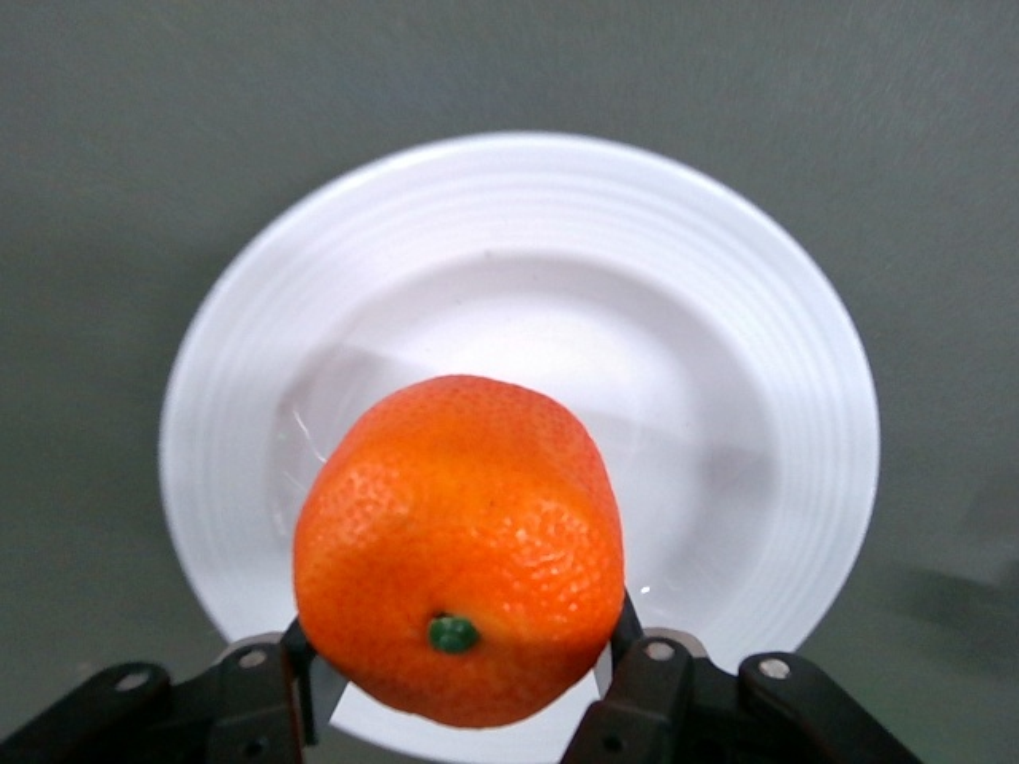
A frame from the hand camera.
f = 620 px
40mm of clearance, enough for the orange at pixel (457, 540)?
Nope
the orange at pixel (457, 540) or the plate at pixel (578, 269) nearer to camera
The orange
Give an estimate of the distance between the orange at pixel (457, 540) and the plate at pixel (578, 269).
About 9.8cm
